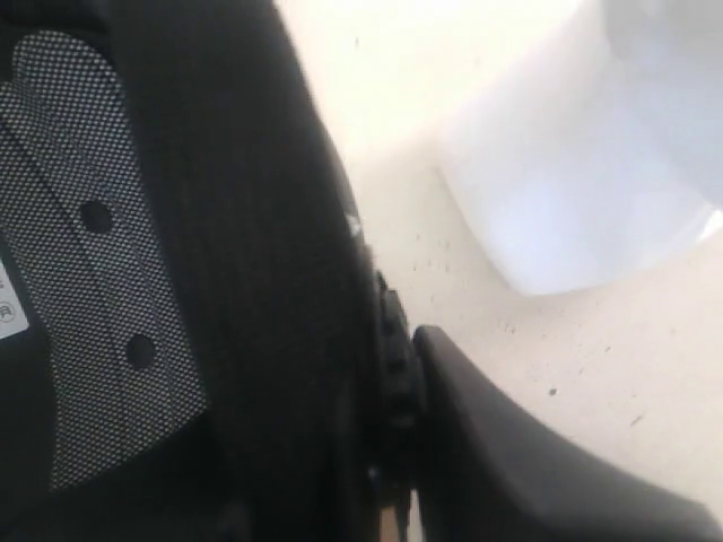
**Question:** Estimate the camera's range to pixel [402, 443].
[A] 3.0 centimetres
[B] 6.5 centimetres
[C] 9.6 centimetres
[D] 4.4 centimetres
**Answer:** C

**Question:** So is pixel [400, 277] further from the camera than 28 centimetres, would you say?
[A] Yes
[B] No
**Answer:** A

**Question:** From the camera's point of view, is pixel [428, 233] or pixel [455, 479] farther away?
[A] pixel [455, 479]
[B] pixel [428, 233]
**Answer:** B

